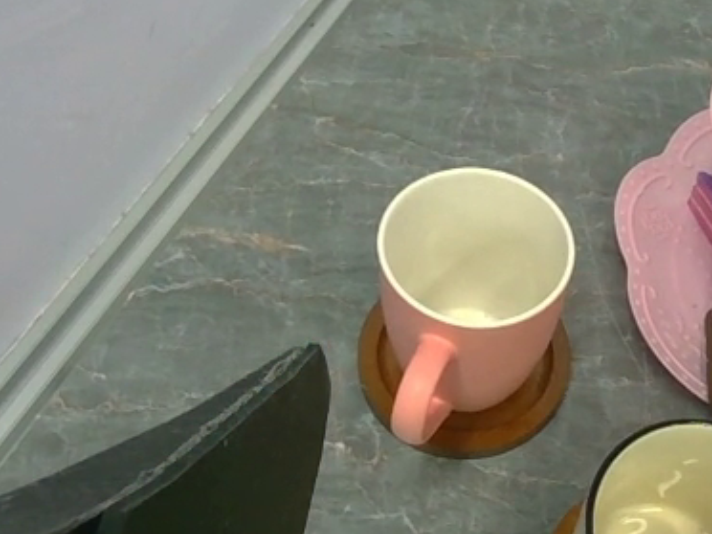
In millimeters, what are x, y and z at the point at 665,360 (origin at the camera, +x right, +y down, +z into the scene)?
(156, 48, 399)

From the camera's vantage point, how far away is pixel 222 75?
0.611 m

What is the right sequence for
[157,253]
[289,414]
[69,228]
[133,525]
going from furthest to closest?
[69,228] → [157,253] → [289,414] → [133,525]

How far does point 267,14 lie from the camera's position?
0.636 metres

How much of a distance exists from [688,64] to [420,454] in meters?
0.351

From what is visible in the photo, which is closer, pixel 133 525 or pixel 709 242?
pixel 133 525

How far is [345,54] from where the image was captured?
58.0 cm

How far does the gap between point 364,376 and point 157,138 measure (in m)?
0.239

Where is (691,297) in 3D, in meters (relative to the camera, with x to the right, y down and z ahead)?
(0.189, 0.017, 0.442)

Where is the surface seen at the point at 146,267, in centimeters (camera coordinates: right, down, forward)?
(-11.0, 0.0, 48.7)

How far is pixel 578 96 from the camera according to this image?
21.50 inches

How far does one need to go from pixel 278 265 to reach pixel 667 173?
0.777 ft

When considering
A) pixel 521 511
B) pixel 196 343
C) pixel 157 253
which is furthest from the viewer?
pixel 157 253

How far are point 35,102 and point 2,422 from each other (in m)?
0.161

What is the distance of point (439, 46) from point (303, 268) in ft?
0.676

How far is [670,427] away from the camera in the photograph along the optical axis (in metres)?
0.304

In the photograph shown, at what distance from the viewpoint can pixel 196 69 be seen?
22.87 inches

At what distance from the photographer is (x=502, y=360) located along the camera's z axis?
35.1 centimetres

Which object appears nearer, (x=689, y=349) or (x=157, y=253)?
(x=689, y=349)

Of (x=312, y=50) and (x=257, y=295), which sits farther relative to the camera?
(x=312, y=50)

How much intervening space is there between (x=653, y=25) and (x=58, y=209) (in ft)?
1.372

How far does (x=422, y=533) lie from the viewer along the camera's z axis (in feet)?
1.260

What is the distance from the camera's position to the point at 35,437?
42.8 cm
